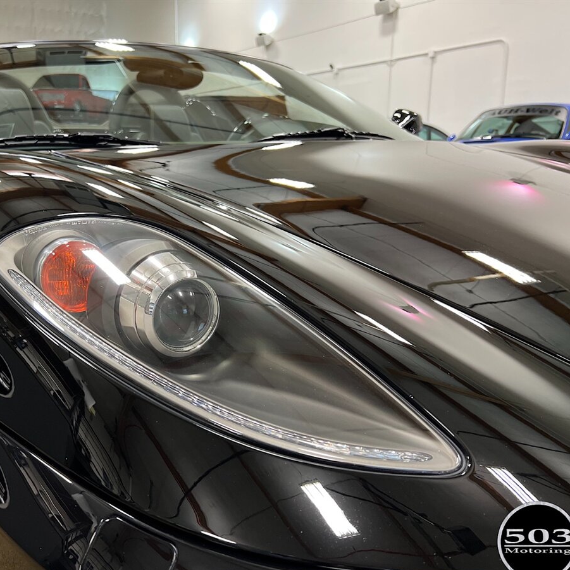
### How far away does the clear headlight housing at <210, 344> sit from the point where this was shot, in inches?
It's 43.7in away.

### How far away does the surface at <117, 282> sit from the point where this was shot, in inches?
It's 44.4in away.

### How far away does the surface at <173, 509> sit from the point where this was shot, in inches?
It's 39.7in away.

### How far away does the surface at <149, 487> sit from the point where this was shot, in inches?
It's 40.1in away.

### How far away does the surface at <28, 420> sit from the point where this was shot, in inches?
It's 42.5in away.

